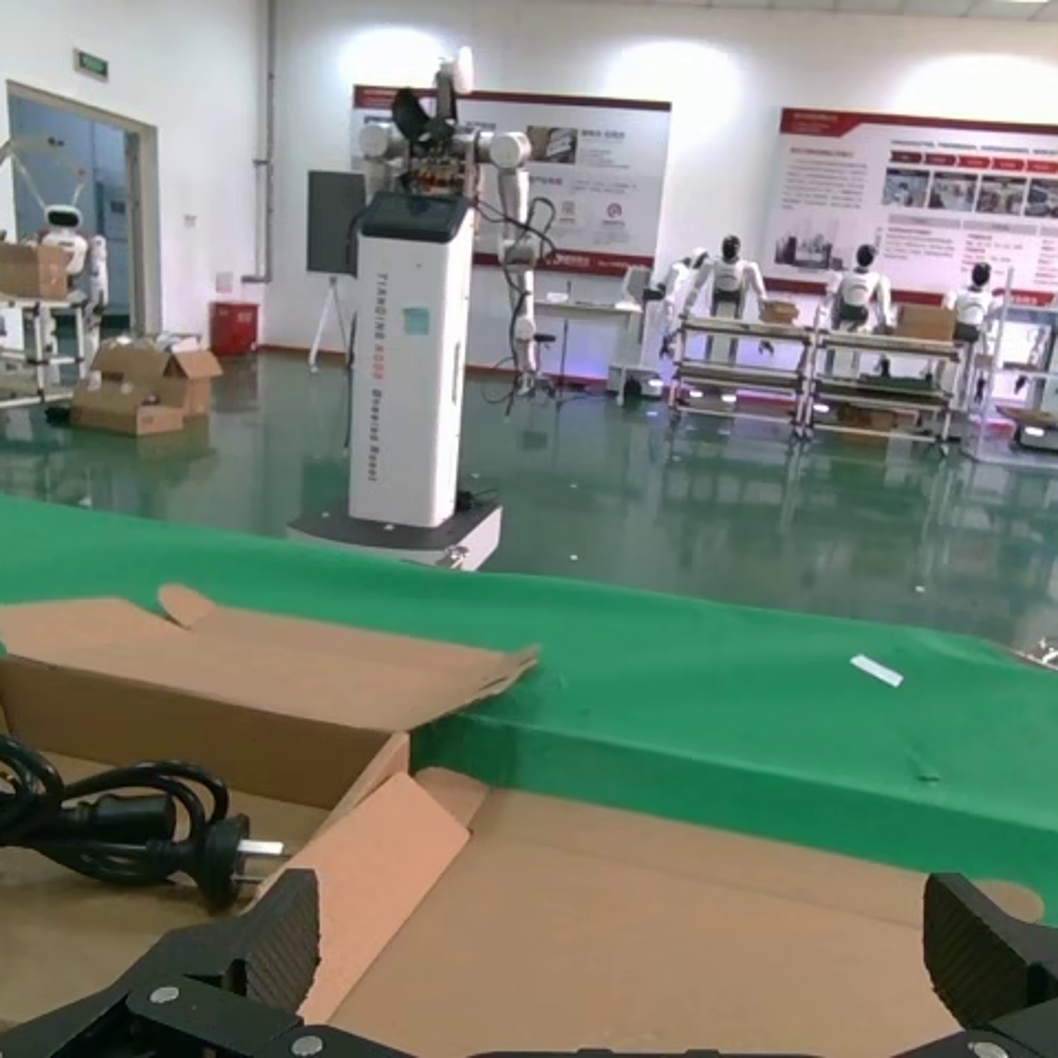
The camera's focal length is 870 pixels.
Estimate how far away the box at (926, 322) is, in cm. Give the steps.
Real span ≈ 35.3 cm
Edge pixels: (899, 320), (953, 325)
Apparent span = √((953 − 899)² + (325 − 320)²) = 54 px
Depth = focal length × real span ÷ apparent span = 870 × 35.3 ÷ 54 = 568.7 cm
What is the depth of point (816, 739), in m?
0.554
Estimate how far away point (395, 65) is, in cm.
638.8
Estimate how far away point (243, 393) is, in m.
5.853
